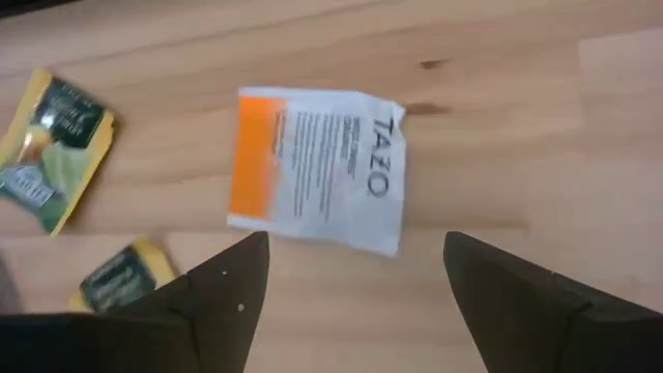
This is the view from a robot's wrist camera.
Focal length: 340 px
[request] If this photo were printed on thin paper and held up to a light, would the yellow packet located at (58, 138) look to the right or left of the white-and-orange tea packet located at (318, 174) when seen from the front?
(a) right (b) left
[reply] (b)
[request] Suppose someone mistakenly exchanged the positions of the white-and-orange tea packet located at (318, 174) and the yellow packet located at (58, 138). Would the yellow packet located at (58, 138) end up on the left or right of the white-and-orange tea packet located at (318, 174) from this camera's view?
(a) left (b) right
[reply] (b)
